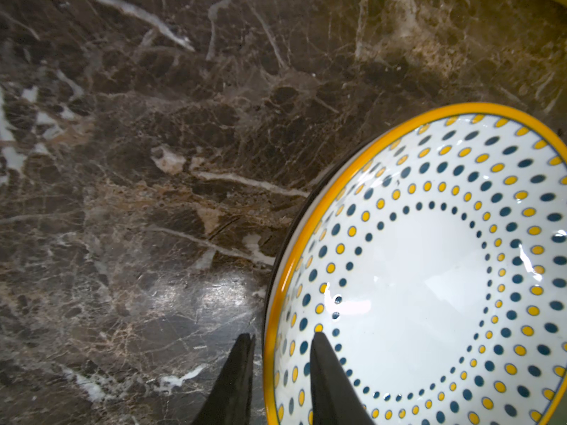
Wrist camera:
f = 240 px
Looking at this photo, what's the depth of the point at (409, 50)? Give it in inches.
6.1 inches
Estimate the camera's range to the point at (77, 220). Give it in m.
0.122 meters
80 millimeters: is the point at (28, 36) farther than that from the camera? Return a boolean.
true
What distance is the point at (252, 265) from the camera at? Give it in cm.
14.8 centimeters
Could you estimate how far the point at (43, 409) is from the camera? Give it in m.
0.131 meters
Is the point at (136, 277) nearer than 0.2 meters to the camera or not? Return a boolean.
true
